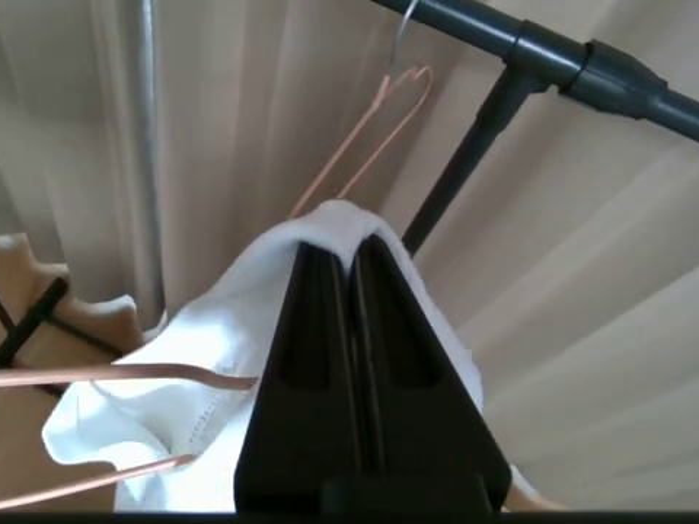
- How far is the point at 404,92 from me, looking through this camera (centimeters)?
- About 57.6 cm from the camera.
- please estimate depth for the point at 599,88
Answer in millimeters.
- It's about 271 mm away.
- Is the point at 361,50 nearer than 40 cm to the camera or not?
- No.
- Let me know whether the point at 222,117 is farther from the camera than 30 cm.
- Yes.
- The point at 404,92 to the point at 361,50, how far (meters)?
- Somewhere around 0.071 m.
